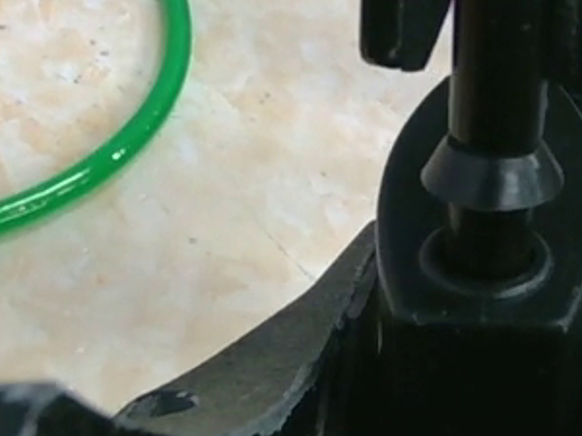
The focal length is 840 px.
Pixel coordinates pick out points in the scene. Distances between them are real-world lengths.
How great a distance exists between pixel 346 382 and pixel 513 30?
4.4 centimetres

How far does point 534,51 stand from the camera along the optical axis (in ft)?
0.234

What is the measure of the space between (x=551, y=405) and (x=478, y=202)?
0.027 metres

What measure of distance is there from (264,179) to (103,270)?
0.081 meters

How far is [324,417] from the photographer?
84 mm

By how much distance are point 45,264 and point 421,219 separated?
272 millimetres

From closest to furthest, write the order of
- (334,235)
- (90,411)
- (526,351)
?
(90,411)
(526,351)
(334,235)

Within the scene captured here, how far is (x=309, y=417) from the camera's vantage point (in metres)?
0.078

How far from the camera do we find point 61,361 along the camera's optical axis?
1.083 ft

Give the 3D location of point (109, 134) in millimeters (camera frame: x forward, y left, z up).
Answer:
(387, 75, 37)

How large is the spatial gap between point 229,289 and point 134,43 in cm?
13.5

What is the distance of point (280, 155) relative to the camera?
40.3 cm

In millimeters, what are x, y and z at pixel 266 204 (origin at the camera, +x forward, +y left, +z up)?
(387, 9, 7)

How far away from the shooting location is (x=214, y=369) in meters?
0.090

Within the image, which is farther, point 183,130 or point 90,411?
point 183,130

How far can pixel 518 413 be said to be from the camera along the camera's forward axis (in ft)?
0.306

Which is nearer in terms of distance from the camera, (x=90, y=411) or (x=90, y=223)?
(x=90, y=411)

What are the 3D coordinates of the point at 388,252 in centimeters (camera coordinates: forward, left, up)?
(9.7, -1.1, -0.4)

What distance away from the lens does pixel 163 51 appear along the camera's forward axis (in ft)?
1.347

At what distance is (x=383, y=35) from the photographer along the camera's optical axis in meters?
0.071

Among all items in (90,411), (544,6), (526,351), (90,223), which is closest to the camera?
(90,411)
